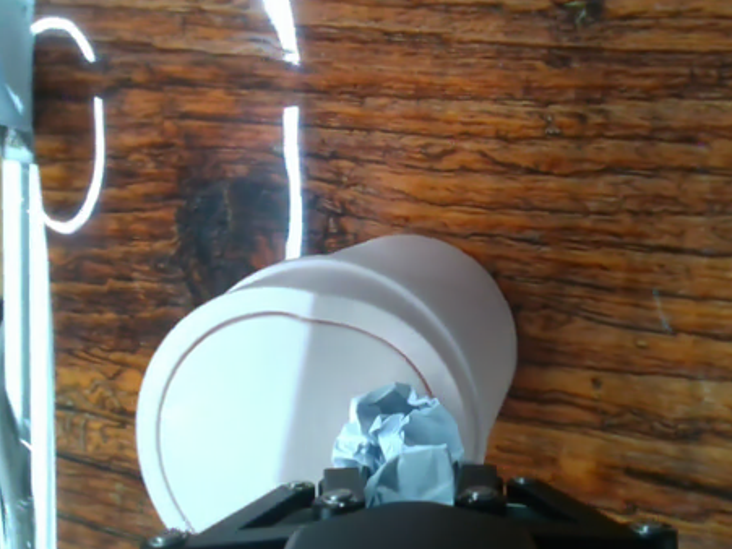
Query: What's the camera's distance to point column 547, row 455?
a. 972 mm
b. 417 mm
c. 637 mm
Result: b
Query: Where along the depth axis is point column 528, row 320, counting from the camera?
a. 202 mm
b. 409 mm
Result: b
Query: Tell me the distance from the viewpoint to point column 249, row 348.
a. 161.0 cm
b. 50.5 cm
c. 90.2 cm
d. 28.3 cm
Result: d
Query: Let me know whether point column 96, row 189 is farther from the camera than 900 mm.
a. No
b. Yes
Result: a
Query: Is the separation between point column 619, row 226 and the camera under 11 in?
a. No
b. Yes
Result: a
